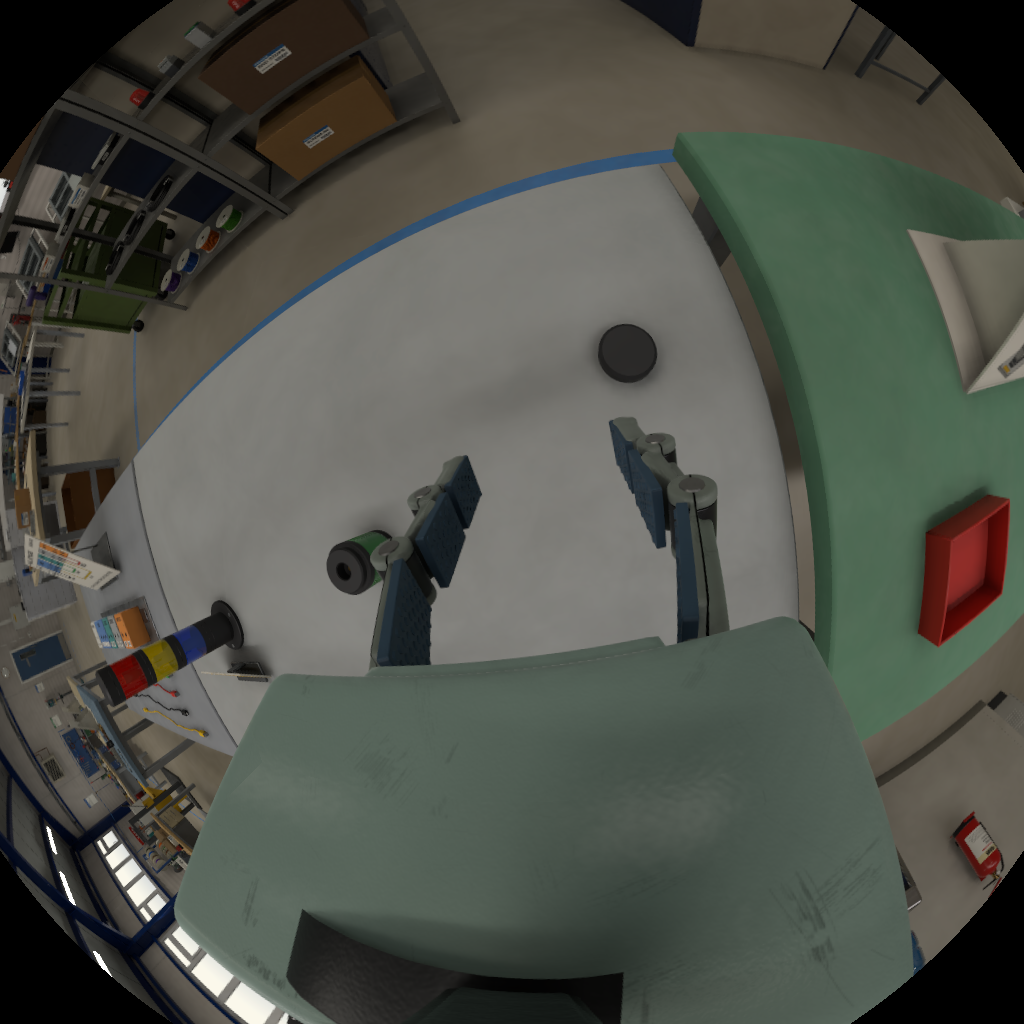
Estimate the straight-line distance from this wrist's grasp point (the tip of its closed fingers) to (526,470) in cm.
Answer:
15.5

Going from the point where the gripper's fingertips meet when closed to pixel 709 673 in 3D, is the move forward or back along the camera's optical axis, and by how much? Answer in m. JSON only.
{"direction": "back", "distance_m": 0.132}

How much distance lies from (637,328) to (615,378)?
4.8cm

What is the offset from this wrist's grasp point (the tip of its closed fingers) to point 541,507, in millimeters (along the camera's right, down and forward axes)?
(12, 13, 157)

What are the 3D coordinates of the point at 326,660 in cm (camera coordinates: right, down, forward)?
(-23.9, 19.2, 41.0)

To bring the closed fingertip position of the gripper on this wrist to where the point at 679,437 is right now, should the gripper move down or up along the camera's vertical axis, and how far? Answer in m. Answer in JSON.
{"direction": "up", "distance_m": 0.047}

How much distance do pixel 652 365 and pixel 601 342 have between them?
46 millimetres

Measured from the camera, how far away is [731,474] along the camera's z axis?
288 millimetres

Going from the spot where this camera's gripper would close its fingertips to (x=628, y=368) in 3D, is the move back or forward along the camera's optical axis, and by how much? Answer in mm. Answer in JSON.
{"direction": "forward", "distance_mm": 107}

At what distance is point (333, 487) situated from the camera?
0.365 metres

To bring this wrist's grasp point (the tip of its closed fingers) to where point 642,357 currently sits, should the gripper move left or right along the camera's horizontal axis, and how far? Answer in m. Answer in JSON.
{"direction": "right", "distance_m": 0.093}

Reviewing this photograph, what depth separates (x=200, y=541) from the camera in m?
0.436

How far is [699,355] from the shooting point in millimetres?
277

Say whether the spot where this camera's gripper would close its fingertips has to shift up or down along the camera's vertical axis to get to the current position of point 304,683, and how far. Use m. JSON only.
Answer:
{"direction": "down", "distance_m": 0.048}

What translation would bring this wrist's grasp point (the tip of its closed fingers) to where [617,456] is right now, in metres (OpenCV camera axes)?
(0.036, -0.009, 0.001)

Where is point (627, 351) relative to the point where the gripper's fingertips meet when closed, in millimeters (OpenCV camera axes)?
(81, -115, 105)

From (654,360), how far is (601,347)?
0.045m

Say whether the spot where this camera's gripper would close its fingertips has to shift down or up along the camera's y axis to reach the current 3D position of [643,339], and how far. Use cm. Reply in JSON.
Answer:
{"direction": "up", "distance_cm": 12.5}

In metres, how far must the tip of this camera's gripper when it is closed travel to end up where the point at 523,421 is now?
0.160

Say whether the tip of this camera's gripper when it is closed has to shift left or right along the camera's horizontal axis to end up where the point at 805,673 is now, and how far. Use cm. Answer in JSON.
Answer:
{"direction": "right", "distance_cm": 2.1}
